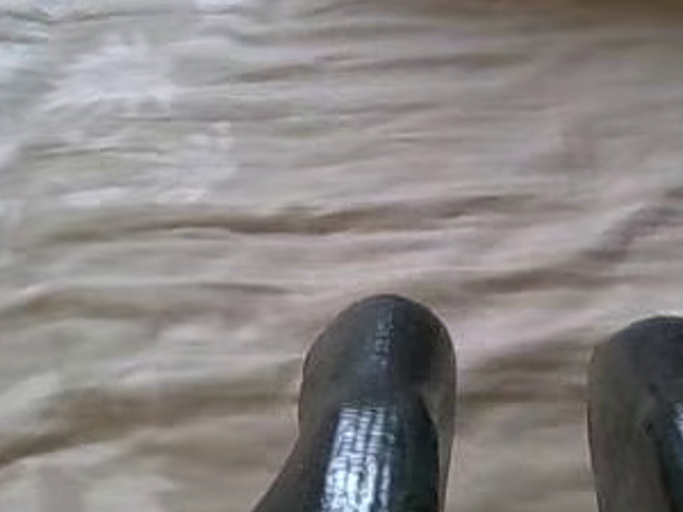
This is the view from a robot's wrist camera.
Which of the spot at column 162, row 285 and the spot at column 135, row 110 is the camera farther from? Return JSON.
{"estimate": "spot at column 135, row 110"}
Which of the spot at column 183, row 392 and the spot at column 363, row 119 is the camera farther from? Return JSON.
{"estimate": "spot at column 363, row 119"}
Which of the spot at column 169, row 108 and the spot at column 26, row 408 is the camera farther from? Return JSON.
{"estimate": "spot at column 169, row 108"}
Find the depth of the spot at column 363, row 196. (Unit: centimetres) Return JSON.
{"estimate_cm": 46.5}
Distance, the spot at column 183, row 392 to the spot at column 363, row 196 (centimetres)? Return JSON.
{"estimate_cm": 14.1}
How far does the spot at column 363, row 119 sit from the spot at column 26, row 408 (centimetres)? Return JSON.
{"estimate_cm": 23.5}
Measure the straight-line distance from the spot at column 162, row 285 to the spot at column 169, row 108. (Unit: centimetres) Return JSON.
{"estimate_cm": 14.3}
